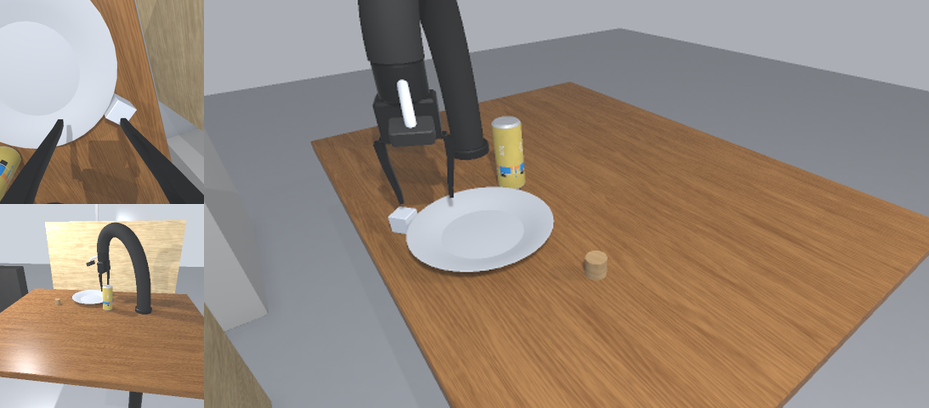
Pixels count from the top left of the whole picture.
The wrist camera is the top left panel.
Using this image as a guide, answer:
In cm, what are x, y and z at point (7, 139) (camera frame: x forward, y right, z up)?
(19.1, -14.8, -5.8)

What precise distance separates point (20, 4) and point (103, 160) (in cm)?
27.9

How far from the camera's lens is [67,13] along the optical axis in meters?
0.146

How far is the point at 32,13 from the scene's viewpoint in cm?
14.4

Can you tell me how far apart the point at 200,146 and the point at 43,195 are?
1262 mm

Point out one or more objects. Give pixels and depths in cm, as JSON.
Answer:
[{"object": "cube", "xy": [119, 109], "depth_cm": 18.8}, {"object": "plate", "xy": [22, 55], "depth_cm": 16.3}]

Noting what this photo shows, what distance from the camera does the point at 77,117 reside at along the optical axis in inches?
8.03

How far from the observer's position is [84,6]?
0.141 m

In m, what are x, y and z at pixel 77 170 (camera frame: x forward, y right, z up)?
(0.266, -0.053, -0.136)

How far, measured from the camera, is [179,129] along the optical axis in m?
1.302

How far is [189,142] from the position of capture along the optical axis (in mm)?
1222

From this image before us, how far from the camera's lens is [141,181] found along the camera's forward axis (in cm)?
30.5

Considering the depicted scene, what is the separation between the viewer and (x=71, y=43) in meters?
0.167
